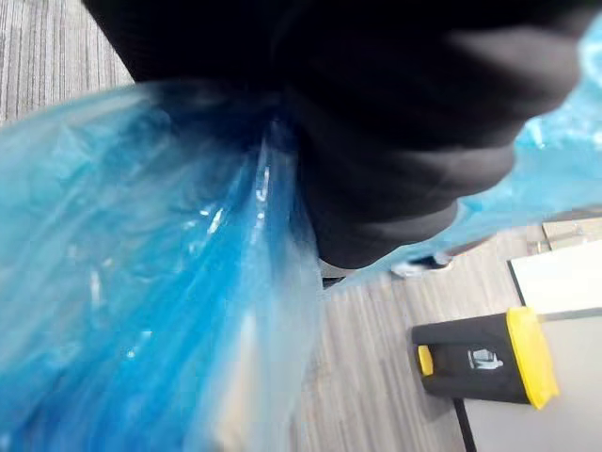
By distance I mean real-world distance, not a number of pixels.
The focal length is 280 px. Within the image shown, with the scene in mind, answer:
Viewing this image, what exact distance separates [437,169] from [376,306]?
117.0 cm

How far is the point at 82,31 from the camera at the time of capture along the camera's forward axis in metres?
0.62

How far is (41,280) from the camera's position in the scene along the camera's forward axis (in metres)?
0.08

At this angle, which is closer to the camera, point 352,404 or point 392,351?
point 352,404

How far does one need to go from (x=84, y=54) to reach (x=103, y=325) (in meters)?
0.80

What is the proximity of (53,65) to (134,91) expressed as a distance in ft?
2.42

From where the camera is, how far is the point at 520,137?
11.0 cm

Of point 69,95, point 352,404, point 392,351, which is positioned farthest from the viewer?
point 392,351

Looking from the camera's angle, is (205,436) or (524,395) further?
(524,395)

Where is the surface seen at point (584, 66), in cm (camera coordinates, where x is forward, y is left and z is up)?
(9.7, -9.6, 5.8)

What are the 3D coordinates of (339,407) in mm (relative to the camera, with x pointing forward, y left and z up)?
(871, -93, -525)

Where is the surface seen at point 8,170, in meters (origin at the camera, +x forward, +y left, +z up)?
(0.084, 0.089, 0.019)

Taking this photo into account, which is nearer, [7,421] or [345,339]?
[7,421]

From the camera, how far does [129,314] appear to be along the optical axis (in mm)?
83

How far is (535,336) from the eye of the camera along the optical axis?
45.41 inches

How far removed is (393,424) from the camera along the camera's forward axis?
1.02 m

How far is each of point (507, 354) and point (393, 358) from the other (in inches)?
16.07

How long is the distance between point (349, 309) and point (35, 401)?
3.261 feet

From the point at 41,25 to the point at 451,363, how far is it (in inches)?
63.80

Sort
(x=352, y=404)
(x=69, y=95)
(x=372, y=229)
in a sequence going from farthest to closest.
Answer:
(x=352, y=404)
(x=69, y=95)
(x=372, y=229)

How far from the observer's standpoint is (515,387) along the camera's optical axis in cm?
102.7

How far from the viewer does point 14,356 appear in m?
0.08

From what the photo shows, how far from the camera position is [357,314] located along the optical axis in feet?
3.44
